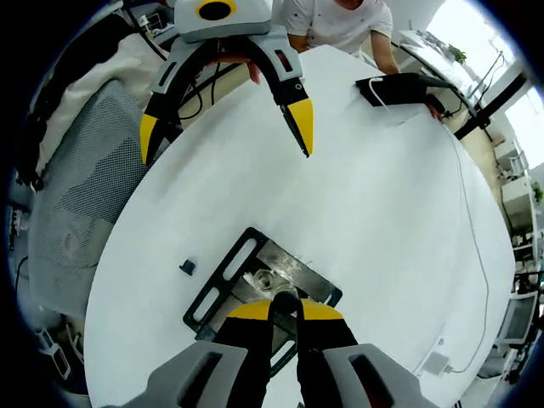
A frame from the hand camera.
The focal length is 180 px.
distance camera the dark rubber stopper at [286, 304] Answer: 116mm
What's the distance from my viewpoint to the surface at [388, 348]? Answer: 177mm
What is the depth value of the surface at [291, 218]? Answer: 212mm
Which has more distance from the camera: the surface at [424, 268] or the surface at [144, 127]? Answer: the surface at [424, 268]
